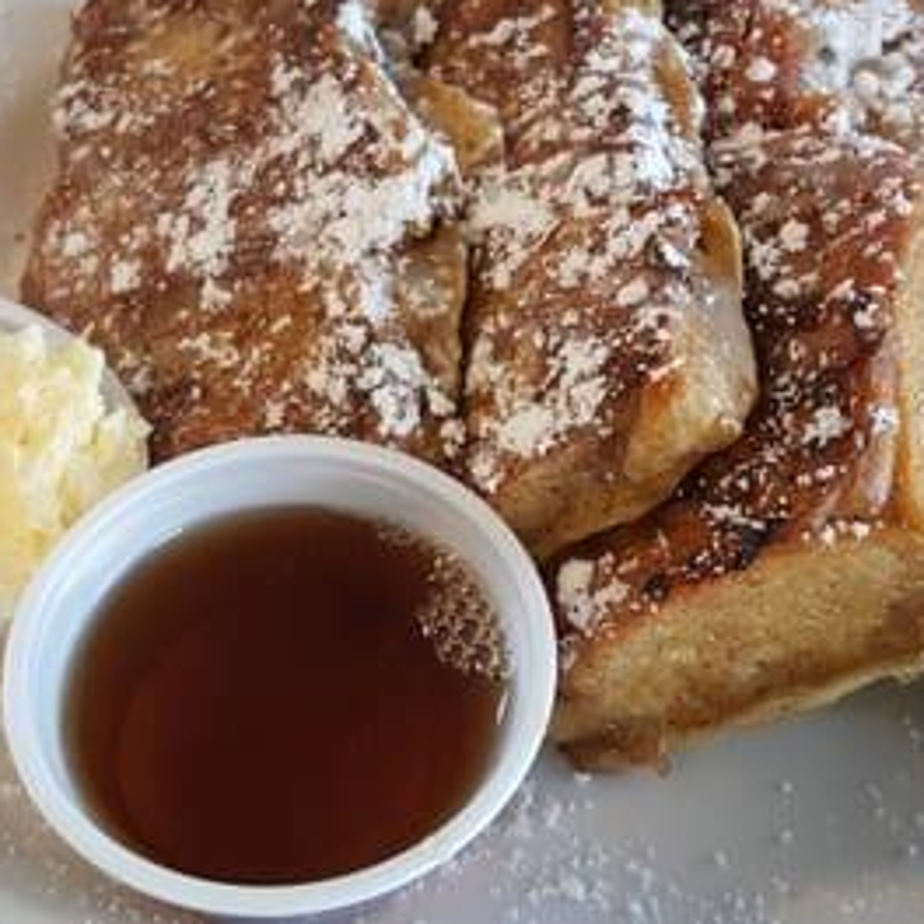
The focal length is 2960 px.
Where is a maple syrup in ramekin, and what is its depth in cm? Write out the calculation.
Position in the image: (285, 698)
Endpoints: (68, 750), (505, 645)
Apparent span = √((505 − 68)² + (750 − 645)²) = 449 px
Actual span ≈ 6.0 cm
Depth = focal length × actual span ÷ apparent span = 2960 × 6.0 ÷ 449 = 39.6 cm
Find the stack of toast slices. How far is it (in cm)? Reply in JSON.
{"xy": [719, 292], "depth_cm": 39.9}
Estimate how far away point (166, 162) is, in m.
0.441
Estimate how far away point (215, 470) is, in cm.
39.9
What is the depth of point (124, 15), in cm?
46.6
